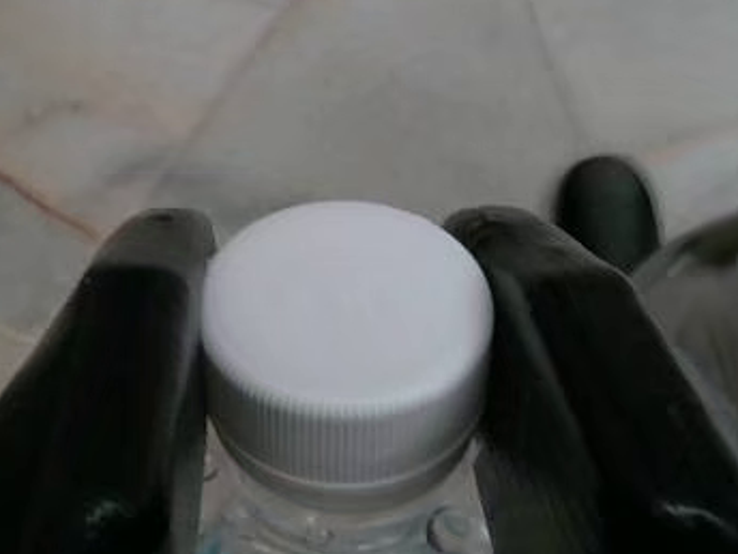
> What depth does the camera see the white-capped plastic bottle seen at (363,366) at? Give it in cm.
7.6
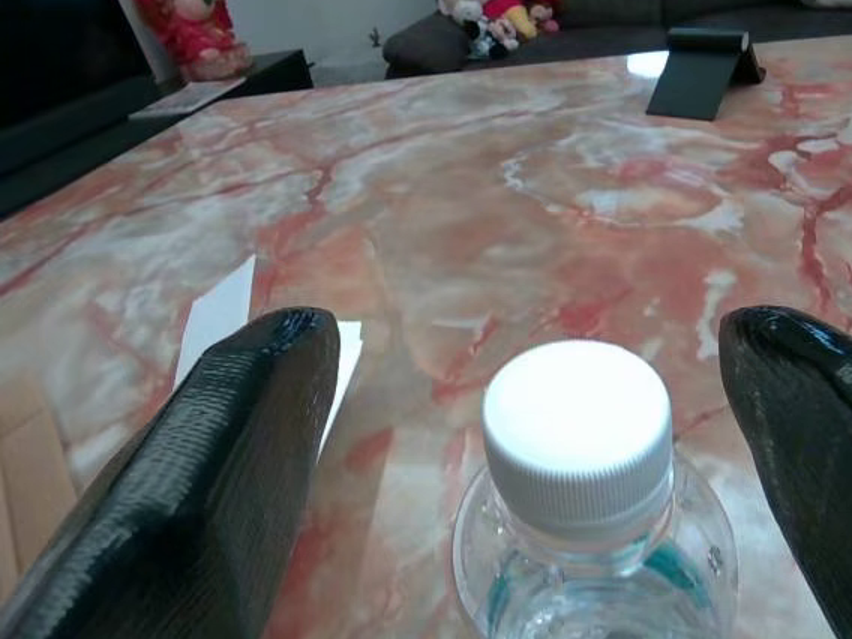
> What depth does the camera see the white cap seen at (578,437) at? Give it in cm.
8.6
